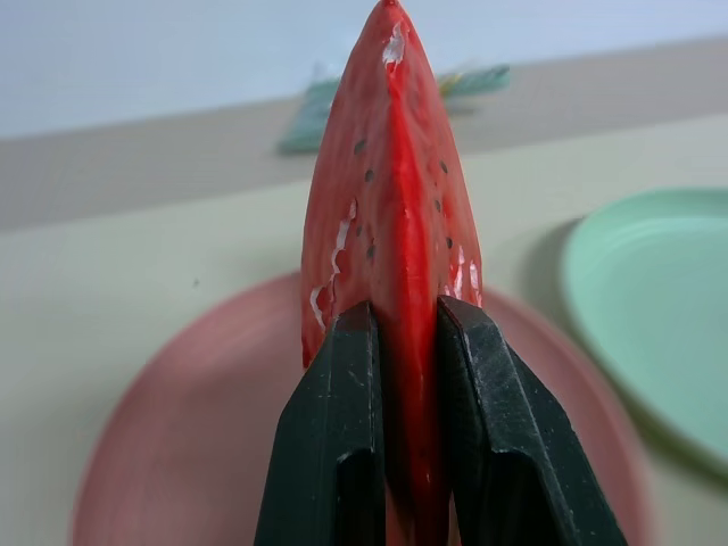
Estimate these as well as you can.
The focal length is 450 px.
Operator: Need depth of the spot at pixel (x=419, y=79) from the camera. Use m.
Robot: about 0.107 m
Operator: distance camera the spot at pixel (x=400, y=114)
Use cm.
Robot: about 9.2 cm
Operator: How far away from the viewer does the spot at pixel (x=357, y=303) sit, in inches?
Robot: about 3.4 in
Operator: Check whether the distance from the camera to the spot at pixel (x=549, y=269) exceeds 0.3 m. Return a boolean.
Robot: false
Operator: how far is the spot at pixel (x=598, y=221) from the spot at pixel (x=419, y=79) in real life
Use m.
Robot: about 0.216 m
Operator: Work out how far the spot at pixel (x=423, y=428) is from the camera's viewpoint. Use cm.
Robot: about 7.2 cm
